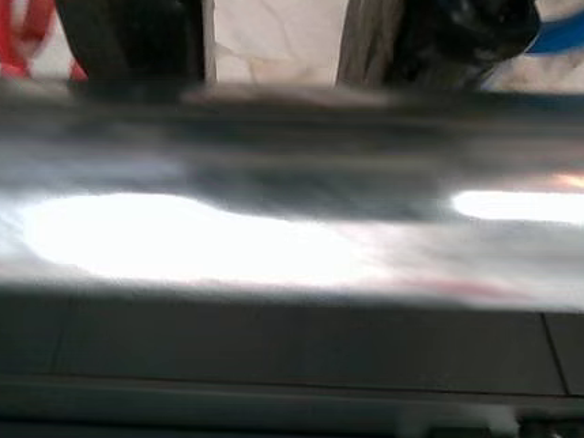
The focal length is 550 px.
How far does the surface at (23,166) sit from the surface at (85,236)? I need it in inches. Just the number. 0.4
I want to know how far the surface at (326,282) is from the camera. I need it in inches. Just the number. 2.4
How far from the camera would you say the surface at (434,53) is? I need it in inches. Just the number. 2.7
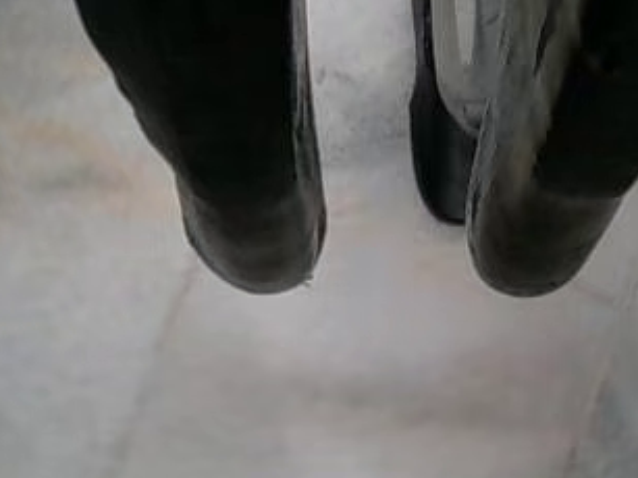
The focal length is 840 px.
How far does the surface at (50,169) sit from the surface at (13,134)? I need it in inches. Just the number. 1.5
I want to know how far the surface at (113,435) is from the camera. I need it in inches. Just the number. 24.6
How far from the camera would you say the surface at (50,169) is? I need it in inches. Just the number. 25.5
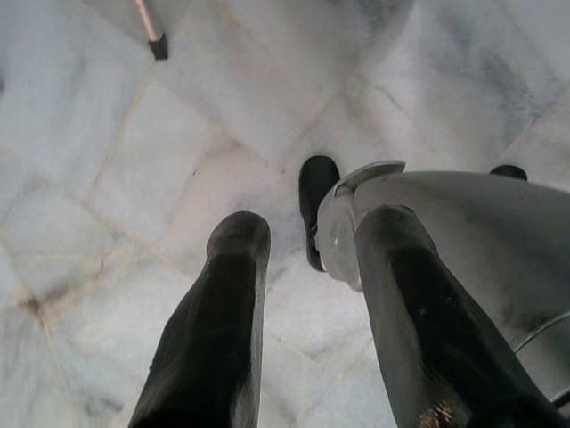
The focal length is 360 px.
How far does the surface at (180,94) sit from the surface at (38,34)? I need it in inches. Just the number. 9.5
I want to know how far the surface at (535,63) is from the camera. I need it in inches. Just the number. 21.7
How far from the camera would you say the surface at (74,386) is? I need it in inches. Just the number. 25.8
